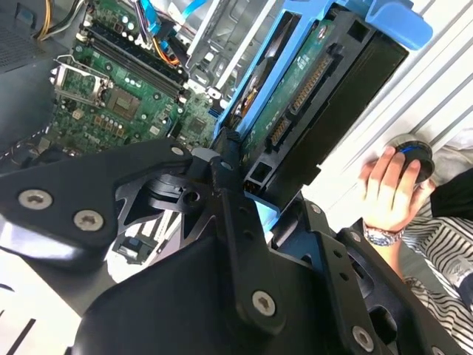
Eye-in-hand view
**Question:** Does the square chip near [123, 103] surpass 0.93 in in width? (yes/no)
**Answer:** Yes

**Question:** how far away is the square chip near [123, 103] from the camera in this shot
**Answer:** 17 in

